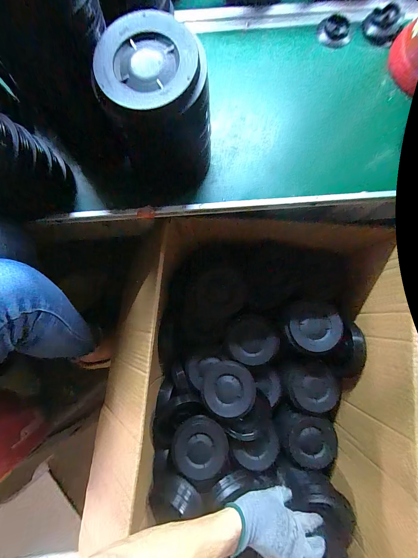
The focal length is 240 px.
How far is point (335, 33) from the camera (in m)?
0.439
